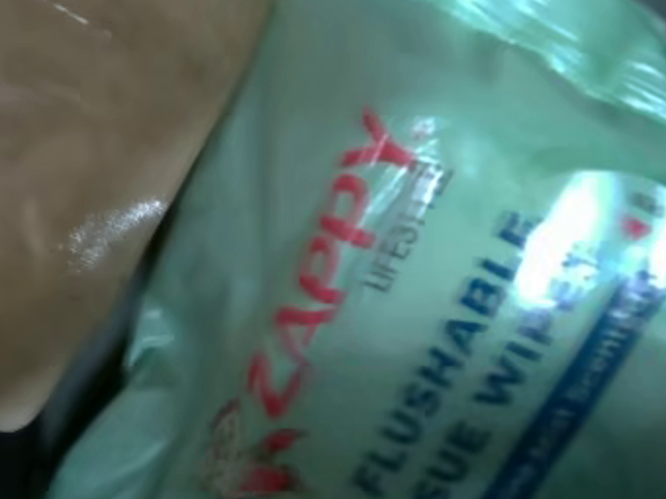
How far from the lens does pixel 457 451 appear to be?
68 millimetres

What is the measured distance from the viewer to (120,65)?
0.107m

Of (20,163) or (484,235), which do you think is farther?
(20,163)

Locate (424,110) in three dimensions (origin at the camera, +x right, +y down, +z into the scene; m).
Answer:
(0.010, -0.015, 0.068)

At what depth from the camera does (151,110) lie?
10.8 cm

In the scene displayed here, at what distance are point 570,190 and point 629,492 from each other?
33mm

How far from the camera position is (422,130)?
6.7cm

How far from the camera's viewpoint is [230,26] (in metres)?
0.105

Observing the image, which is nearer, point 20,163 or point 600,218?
point 600,218

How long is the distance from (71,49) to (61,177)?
0.022 metres

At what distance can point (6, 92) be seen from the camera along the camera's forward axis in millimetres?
108

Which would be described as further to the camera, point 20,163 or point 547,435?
point 20,163

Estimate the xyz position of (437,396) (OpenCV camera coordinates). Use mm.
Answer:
(11, 15, 66)

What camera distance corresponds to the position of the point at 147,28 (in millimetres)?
106

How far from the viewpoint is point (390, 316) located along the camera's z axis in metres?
0.065

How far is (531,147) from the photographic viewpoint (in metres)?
0.067

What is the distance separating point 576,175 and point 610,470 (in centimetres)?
3.2

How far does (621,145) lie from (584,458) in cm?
3.4

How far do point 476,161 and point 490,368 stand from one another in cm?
2.1

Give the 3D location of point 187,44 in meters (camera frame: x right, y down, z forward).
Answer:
(-0.025, -0.035, 0.106)
